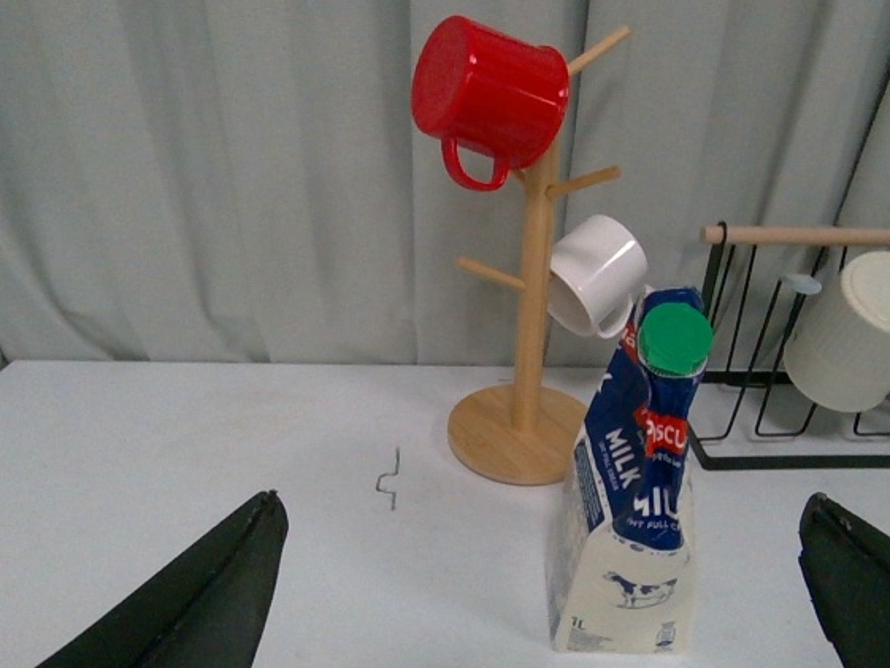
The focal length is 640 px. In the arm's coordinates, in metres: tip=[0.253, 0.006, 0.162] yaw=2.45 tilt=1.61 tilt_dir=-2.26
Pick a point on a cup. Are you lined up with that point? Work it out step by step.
Cup: at (489, 94)
Going straight down, the gripper lands: below the picture
Offset right in the picture: about -0.001 m
Offset up in the picture: about 0.296 m
Picture right, in the arm's axes = (cos(yaw), sin(yaw)) = (cos(2.45), sin(2.45)) = (-0.770, 0.638)
Picture up, in the arm's axes = (-sin(yaw), cos(yaw)) = (-0.638, -0.770)
Move = offset right * picture right + offset up * picture up = -0.001 * (-0.770, 0.638) + 0.296 * (-0.638, -0.770) = (-0.188, -0.229) m
Target = tip + move = (0.253, 0.006) + (-0.188, -0.229) = (0.065, -0.223) m
Distance to move = sqrt((-0.188)^2 + (-0.229)^2) = 0.296 m
Lined up (within 0.02 m)? 0.296 >= 0.02, so no
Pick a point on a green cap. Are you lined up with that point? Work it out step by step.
Green cap: at (675, 338)
Going straight down, the gripper lands: below the picture
Offset right in the picture: about 0.079 m
Offset up in the picture: about 0.163 m
Picture right, in the arm's axes = (cos(yaw), sin(yaw)) = (cos(2.45), sin(2.45)) = (-0.770, 0.638)
Picture up, in the arm's axes = (-sin(yaw), cos(yaw)) = (-0.638, -0.770)
Move = offset right * picture right + offset up * picture up = 0.079 * (-0.770, 0.638) + 0.163 * (-0.638, -0.770) = (-0.165, -0.075) m
Target = tip + move = (0.253, 0.006) + (-0.165, -0.075) = (0.088, -0.069) m
Distance to move = sqrt((-0.165)^2 + (-0.075)^2) = 0.181 m
Lined up (within 0.02 m)? 0.181 >= 0.02, so no
